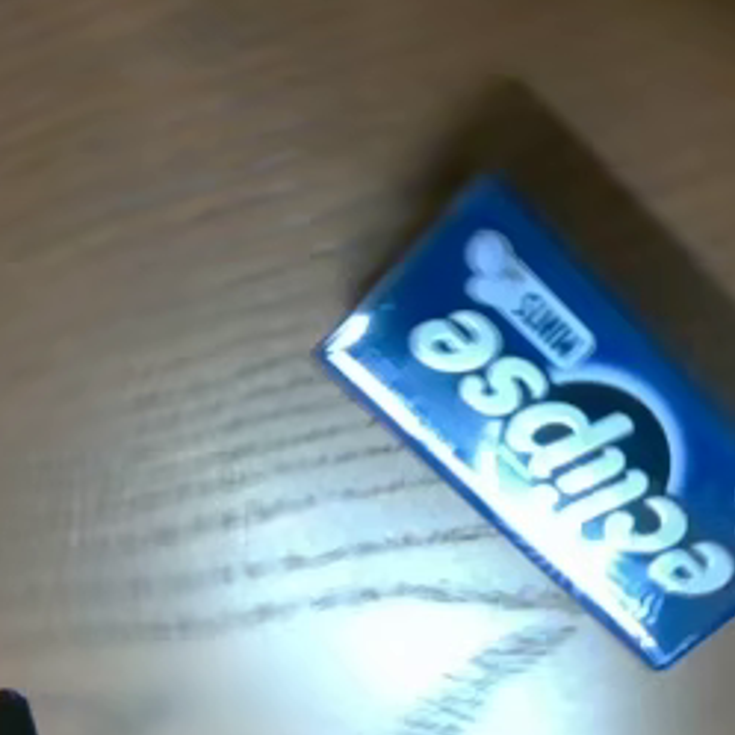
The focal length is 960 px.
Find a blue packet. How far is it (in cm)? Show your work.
Pixel: (488, 346)
Edge pixels: (493, 519), (660, 352)
Size in the image = sqrt((660 - 493)^2 + (519 - 352)^2) = 236 px
Real size ≈ 3.6 cm
Distance = focal length * real size / size in the image = 960 * 3.6 / 236 = 14.6 cm
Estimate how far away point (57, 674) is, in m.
0.19
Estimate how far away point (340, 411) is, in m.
0.17
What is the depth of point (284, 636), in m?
0.18
